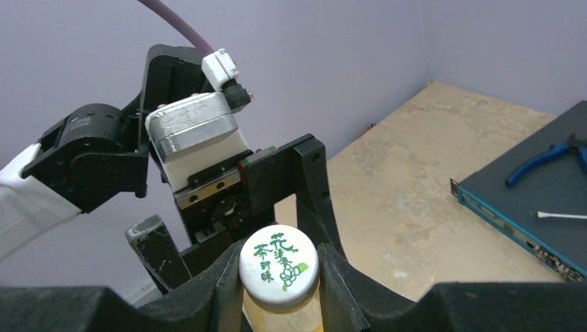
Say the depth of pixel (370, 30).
About 74.9 centimetres.
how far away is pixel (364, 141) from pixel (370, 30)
Best guess: 24.9 centimetres.
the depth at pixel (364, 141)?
Around 81.8 centimetres.
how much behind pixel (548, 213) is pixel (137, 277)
Looks like 25.8 centimetres.
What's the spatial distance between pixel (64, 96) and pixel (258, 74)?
approx 33.5 centimetres
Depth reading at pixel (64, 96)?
52.6 centimetres, roughly.
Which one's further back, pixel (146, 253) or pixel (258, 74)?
That would be pixel (258, 74).
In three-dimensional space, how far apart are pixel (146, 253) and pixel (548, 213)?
roughly 52.7 centimetres
